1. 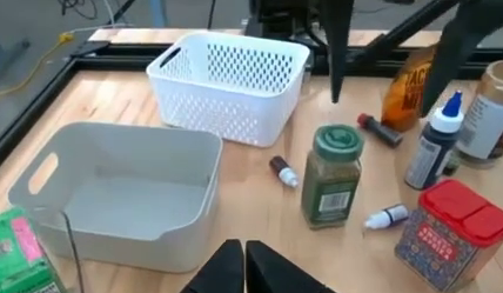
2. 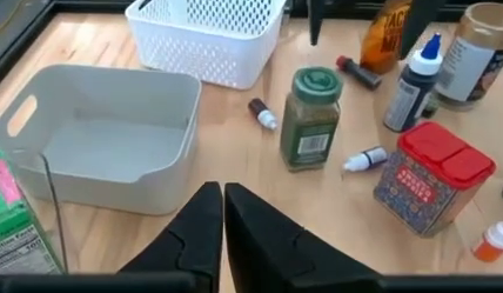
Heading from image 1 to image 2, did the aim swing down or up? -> down
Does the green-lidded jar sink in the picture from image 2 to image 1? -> yes
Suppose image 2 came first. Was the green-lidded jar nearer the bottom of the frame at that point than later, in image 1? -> no
